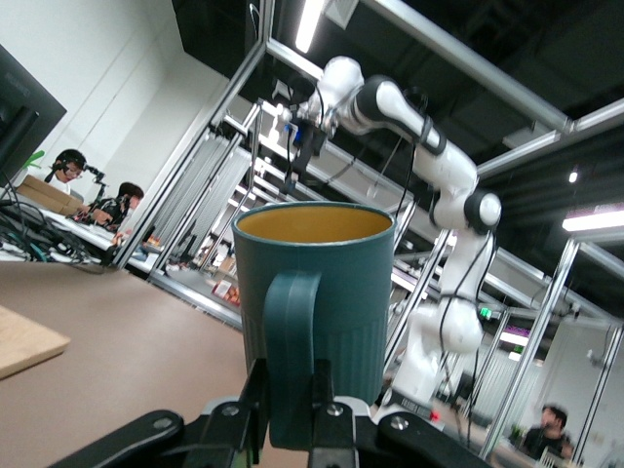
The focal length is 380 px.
Prompt: What's the distance to the spot at column 18, row 138 from the camera position? No need to be exact.
Response: Depth: 1005 millimeters.

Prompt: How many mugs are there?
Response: One mug

Prompt: Is the cup @ column 331, row 283 at a shallower depth than the spot at column 393, row 419? True or false?
Response: false

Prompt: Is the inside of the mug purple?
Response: No, the inside of the mug is yellow.

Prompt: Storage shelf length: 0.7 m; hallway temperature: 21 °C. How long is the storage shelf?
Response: The storage shelf is 0.7 m long.

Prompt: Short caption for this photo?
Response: Gripper holding a mug near a robot arm

Prompt: What's the 3D distance the cup @ column 331, row 283 to the spot at column 393, row 419? No need to be exact.
Response: ~52 millimeters

